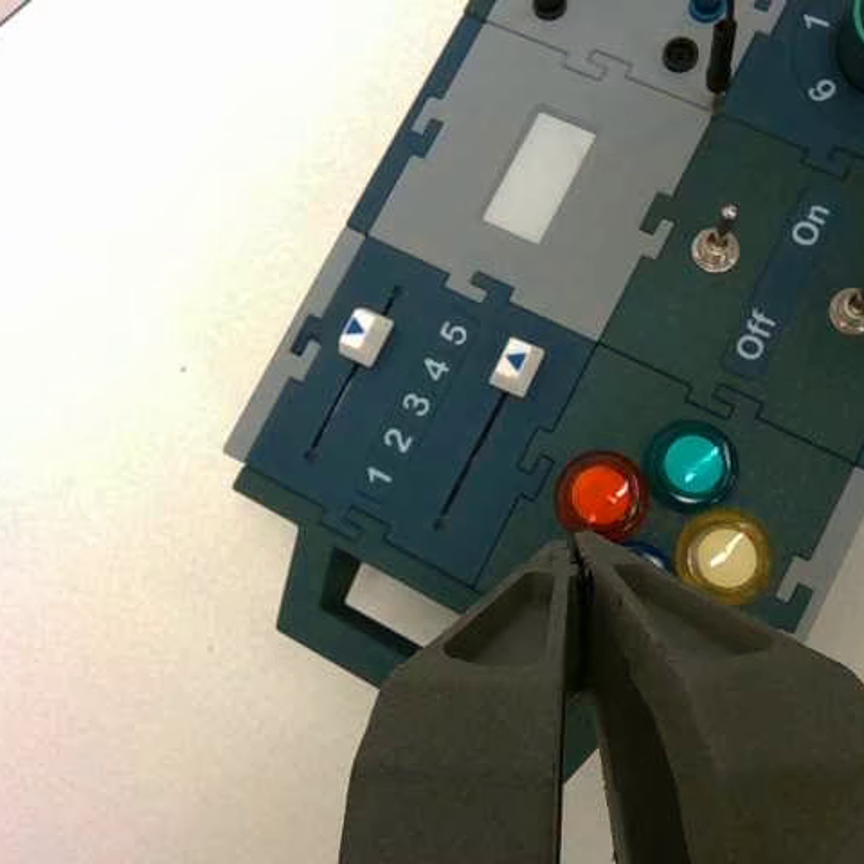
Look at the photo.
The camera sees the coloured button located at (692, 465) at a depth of 26.7 cm.
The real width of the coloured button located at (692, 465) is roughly 3.1 cm.
